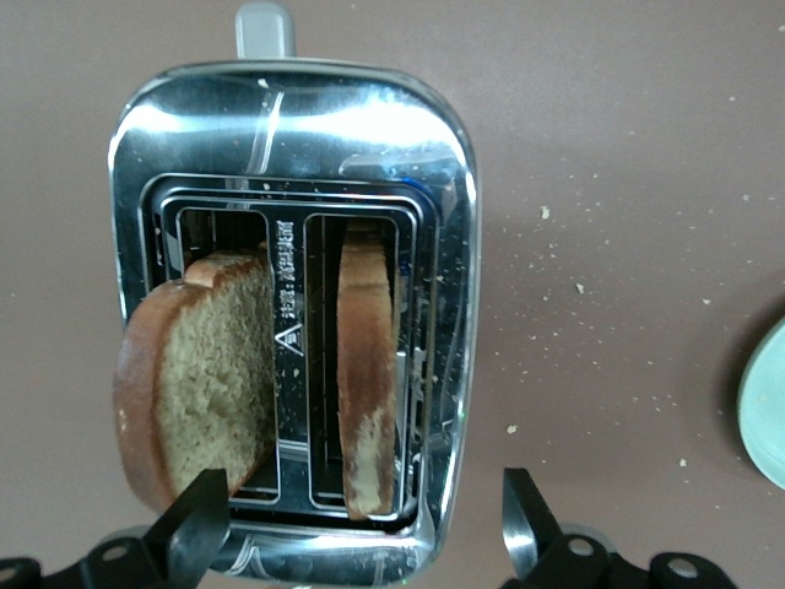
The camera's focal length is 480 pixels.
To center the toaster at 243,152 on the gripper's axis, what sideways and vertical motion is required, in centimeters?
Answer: Left 4.7 cm, then up 11.5 cm.
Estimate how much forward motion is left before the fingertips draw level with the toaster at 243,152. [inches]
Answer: 0.9 in.
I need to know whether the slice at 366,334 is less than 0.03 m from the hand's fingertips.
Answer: No.
